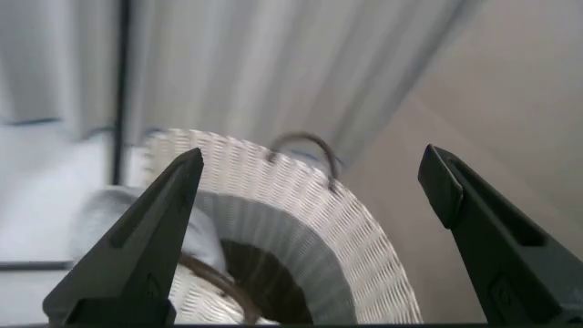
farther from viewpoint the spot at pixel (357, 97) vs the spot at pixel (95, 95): The spot at pixel (357, 97).
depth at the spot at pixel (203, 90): 1107 mm.
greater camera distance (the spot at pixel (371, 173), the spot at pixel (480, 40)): The spot at pixel (371, 173).
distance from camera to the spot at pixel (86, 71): 887 mm.
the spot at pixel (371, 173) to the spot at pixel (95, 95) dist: 1030 mm.
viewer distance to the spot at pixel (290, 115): 1296 mm.
